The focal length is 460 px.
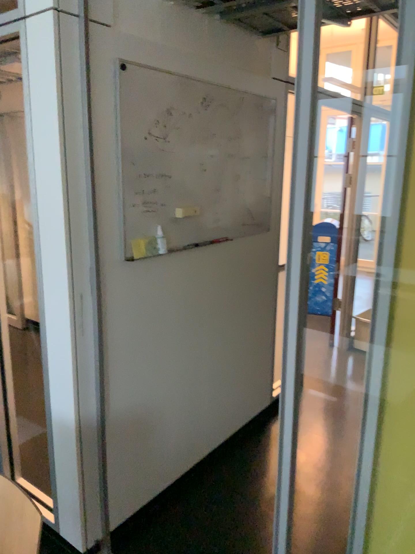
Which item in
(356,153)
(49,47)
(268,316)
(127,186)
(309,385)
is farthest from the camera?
(356,153)

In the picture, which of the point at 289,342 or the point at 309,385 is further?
the point at 309,385

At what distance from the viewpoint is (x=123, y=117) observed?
1750mm

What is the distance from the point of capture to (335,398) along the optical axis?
3.42 m

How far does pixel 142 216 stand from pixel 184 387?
944 millimetres

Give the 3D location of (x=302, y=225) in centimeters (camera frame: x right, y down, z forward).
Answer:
(23, -11, 111)

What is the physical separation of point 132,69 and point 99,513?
1.82 m

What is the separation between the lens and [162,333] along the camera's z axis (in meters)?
2.16

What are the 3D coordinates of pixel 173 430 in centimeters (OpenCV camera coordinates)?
(-17, 81, 234)

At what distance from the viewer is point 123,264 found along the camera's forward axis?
74.0 inches

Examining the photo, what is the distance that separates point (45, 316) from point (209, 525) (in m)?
1.26

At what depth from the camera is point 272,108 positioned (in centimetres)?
264

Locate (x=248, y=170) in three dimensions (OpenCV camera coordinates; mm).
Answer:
(231, -549, 2541)

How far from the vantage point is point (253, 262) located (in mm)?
2738

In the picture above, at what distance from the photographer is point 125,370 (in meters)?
1.98

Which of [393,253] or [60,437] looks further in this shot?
[60,437]

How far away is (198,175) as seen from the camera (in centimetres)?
217

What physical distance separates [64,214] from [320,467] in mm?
1979

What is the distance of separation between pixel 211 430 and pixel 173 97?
1.78 metres

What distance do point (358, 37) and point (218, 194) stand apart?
8.27 feet

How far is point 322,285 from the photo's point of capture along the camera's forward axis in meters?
4.60

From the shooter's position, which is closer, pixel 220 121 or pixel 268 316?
pixel 220 121

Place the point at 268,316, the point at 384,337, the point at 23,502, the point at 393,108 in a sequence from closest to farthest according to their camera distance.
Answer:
the point at 393,108 → the point at 384,337 → the point at 23,502 → the point at 268,316
